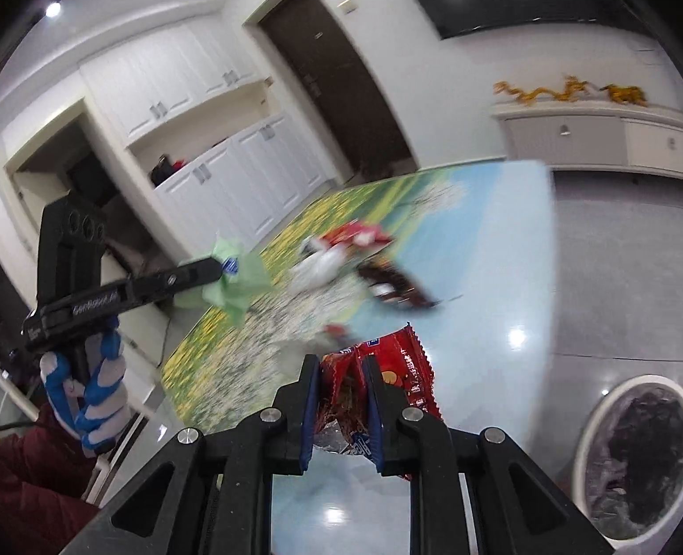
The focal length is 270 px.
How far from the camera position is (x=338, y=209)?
0.577m

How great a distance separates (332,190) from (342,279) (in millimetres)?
2332

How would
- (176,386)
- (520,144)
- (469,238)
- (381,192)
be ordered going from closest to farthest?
(469,238), (176,386), (381,192), (520,144)

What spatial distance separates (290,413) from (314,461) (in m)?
0.142

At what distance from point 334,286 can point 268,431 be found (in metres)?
0.287

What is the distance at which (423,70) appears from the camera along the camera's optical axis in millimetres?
1112

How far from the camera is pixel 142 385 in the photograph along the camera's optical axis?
126.1cm

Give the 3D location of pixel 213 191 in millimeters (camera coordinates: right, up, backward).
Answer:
(-924, 637, -1756)

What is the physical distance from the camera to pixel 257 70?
191.8cm

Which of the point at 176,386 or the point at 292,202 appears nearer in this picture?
the point at 176,386

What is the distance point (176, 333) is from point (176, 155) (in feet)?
4.794

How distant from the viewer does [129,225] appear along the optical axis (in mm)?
2320

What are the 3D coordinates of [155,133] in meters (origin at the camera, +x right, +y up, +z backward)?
(-1.365, 1.098, -1.451)

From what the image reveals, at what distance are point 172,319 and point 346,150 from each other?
92.58 inches

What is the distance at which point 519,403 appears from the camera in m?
0.137

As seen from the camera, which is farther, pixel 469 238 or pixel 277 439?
pixel 469 238

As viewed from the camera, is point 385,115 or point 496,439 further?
point 385,115

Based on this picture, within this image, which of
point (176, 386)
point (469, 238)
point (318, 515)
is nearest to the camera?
point (318, 515)

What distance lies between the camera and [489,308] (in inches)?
8.13

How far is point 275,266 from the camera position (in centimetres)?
51.3

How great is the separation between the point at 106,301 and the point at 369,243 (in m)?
0.298

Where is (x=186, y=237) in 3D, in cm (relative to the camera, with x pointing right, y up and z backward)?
(-105.2, 28.3, -162.2)

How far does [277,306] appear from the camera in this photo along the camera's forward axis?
1.280 ft
